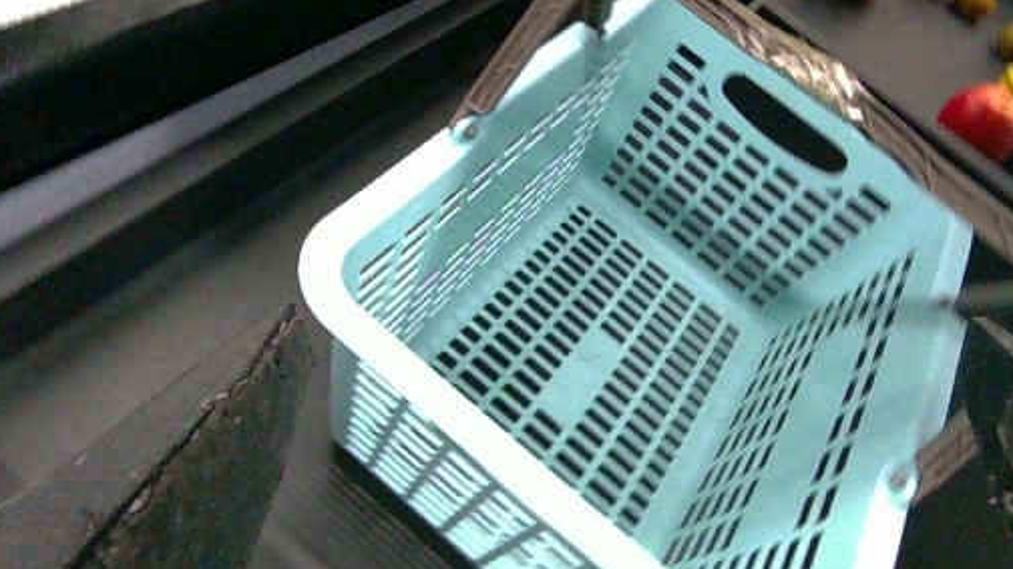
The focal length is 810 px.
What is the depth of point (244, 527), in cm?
8.6
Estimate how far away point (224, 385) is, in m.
0.081
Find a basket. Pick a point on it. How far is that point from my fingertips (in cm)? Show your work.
Where the fingertips would meet: pixel (634, 331), depth ~ 10.2 cm
Basket: pixel (640, 314), depth ~ 63.1 cm
Forward = object depth - fingertip depth = 63.1 - 10.2 = 52.9 cm
Right of the fingertips ~ 5.8 cm
Down from the fingertips ~ 8.3 cm
Total distance = sqrt(forward**2 + right**2 + down**2) = sqrt(52.9**2 + 5.8**2 + 8.3**2) = 53.9 cm
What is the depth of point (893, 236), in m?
0.571
